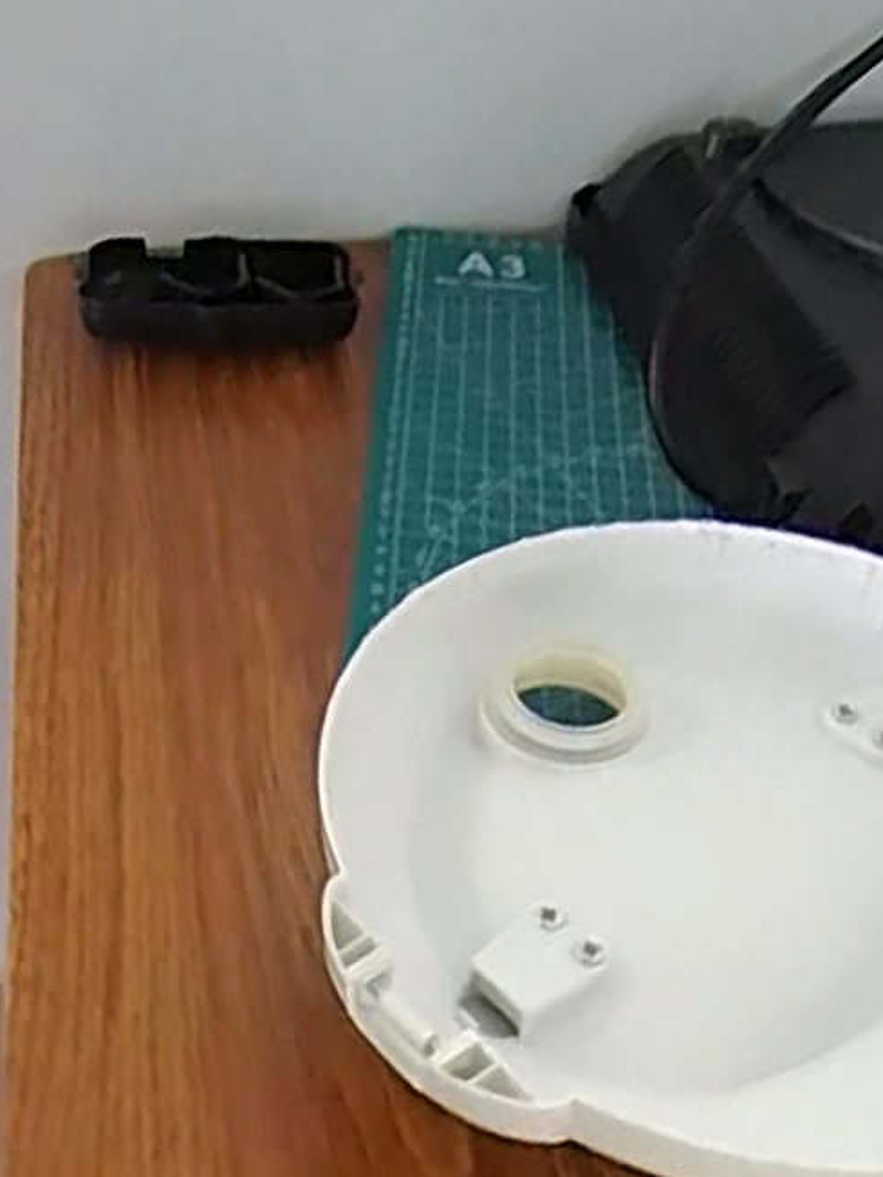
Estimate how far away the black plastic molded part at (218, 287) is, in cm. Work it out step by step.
Endpoints: (78, 294), (358, 294)
Real span ≈ 11.1 cm
Span in the image = 358 − 78 = 280 px
Focal length ≈ 1400 px
Depth = focal length × real span ÷ span in the image = 1400 × 11.1 ÷ 280 = 55.5 cm
